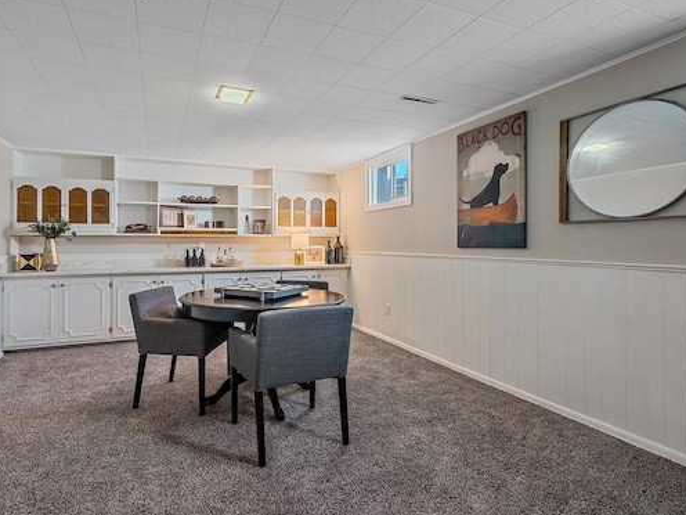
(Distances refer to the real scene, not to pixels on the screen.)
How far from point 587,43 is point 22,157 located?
5.50 metres

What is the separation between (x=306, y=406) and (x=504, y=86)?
2.65 metres

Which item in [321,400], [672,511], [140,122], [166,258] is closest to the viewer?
[672,511]

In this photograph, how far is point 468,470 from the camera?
6.86 ft

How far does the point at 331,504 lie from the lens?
5.77 ft

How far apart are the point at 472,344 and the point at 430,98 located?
2.07m

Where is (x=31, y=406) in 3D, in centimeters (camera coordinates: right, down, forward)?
(-219, 105, 262)

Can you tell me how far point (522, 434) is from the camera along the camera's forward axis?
2.53 meters

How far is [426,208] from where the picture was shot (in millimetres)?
4216

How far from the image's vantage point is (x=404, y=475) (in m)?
2.01

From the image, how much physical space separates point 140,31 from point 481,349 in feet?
10.9

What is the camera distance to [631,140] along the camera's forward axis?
2510 mm

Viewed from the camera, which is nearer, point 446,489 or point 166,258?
point 446,489

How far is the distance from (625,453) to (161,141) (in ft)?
15.0

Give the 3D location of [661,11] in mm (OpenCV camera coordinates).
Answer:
(1516, -1180, 2081)

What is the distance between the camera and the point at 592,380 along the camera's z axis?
8.90 feet

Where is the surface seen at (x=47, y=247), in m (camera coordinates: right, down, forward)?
(-3.33, -0.12, 4.21)

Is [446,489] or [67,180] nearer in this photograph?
[446,489]

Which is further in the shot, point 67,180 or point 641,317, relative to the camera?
point 67,180

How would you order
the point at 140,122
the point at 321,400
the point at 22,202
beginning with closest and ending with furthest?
the point at 321,400 → the point at 140,122 → the point at 22,202

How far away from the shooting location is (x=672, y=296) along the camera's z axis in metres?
2.35

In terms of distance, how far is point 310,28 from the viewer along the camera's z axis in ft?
6.82

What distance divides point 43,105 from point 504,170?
373 cm
